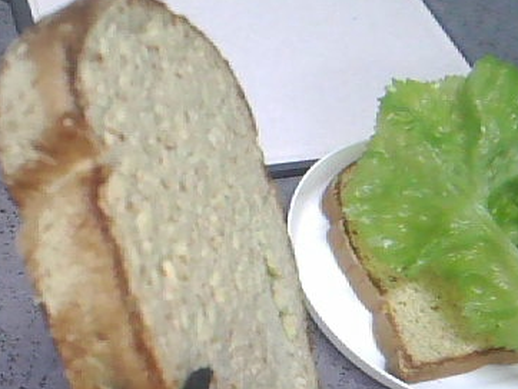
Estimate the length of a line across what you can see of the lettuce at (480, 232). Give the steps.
Real span ≈ 13.7 cm
Opposite edges: (466, 76), (490, 341)
Span in pixels = √((490 - 466)² + (341 - 76)²) = 266 px
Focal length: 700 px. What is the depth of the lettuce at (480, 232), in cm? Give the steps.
Depth = focal length × real span / span in pixels = 700 × 13.7 / 266 = 36.1 cm
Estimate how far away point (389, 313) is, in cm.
36.1
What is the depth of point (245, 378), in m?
0.150
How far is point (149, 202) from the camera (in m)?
0.127
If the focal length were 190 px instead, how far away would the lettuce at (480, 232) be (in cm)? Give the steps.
Depth = focal length × real span / span in pixels = 190 × 13.7 / 266 = 9.8 cm
